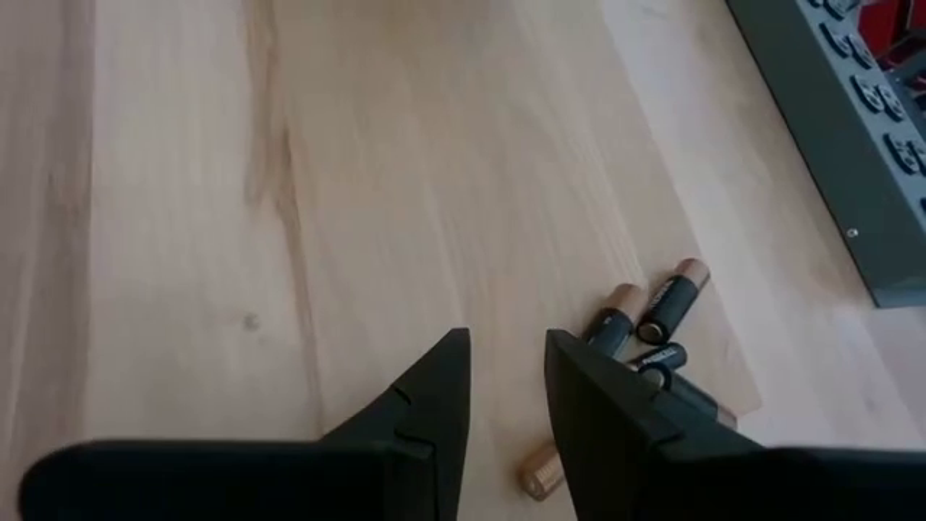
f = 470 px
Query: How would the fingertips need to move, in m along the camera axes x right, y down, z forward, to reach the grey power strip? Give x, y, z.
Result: (0.250, -0.109, 0.203)
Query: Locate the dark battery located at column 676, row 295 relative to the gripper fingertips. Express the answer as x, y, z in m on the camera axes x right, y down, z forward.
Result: (0.072, -0.006, 0.075)
